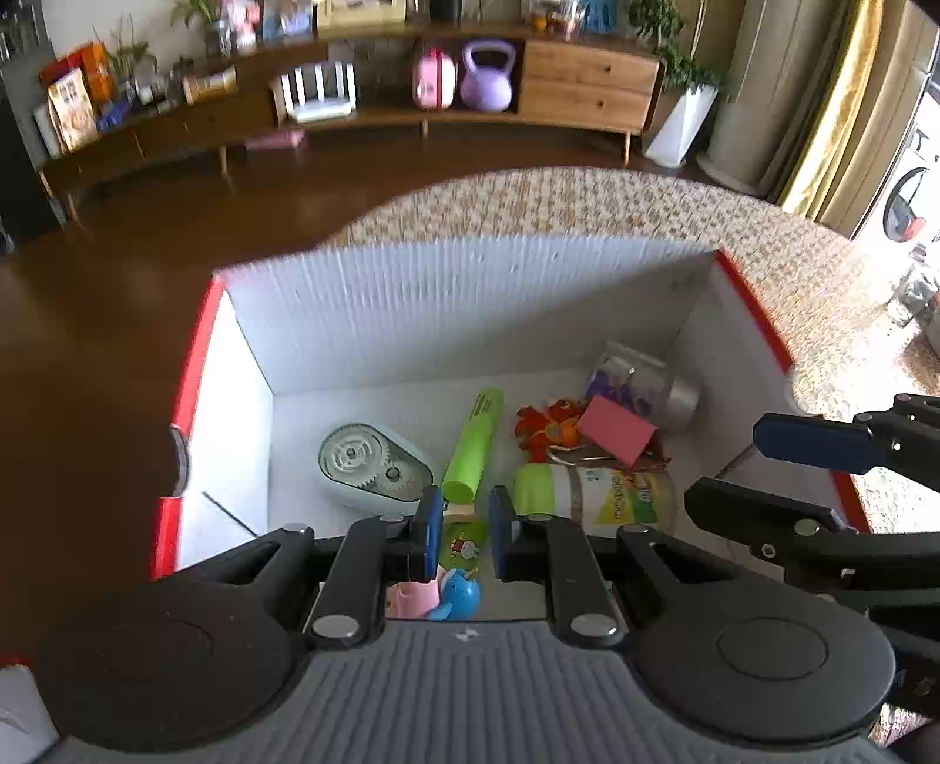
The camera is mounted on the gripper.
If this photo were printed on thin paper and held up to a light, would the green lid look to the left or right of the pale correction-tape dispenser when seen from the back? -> left
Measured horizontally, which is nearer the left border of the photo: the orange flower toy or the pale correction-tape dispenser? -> the pale correction-tape dispenser
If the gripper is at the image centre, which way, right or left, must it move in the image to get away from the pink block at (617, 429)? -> left
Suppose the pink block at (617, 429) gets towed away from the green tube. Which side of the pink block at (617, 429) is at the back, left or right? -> left
